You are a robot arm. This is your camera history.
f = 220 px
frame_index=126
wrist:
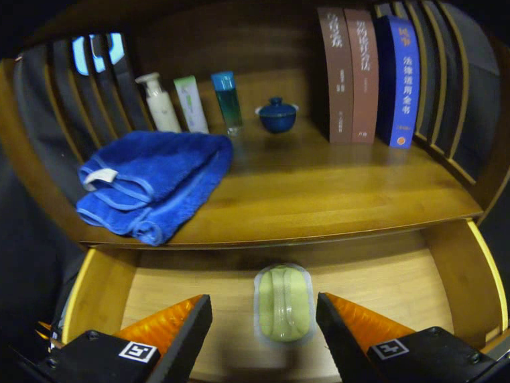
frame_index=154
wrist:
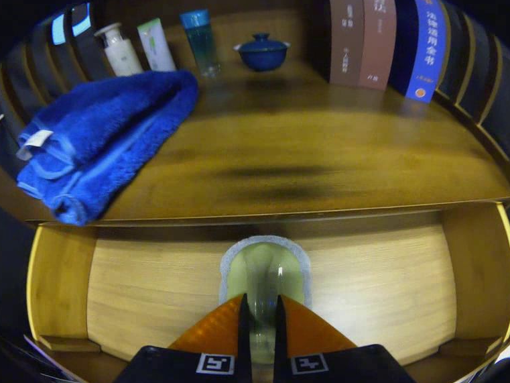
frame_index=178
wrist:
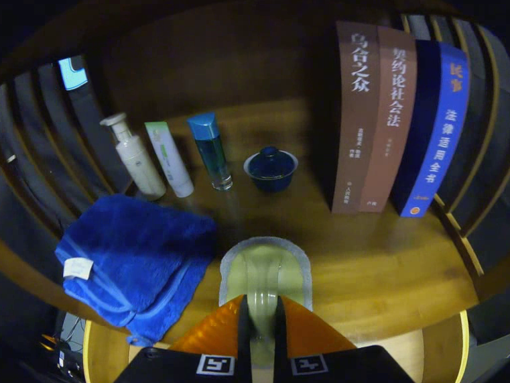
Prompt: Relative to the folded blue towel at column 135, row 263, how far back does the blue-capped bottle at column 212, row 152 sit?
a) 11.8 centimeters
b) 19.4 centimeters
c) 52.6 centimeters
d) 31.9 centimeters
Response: a

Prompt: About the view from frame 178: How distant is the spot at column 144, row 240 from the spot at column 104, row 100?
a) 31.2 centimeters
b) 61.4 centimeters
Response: a

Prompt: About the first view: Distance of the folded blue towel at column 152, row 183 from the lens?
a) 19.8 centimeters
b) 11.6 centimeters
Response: a

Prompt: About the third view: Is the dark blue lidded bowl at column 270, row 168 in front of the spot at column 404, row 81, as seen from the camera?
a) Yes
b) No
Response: b

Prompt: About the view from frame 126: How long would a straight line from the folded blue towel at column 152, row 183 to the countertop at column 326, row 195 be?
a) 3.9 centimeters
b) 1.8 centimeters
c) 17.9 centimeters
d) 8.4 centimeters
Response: c

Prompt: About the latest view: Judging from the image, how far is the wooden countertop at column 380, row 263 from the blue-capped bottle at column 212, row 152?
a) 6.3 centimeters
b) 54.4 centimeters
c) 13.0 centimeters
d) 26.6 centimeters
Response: d

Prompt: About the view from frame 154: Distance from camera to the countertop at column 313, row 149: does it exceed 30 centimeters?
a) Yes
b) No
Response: b

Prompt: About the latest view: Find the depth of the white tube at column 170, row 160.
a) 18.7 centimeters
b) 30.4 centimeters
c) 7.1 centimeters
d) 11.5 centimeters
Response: b

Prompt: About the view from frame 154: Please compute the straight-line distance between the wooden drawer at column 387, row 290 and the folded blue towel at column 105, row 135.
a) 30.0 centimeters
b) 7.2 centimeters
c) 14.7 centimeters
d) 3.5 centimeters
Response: a

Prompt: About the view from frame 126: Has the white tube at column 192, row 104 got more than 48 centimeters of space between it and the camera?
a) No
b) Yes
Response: a

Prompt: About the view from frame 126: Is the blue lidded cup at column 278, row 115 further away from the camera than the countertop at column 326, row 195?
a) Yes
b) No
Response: a

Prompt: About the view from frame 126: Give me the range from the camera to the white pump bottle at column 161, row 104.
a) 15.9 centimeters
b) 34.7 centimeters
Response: b

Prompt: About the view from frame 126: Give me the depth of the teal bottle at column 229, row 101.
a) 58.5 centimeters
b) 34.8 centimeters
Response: b

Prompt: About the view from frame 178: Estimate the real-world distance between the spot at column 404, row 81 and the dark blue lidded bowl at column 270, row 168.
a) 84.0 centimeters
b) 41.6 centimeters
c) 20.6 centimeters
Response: c

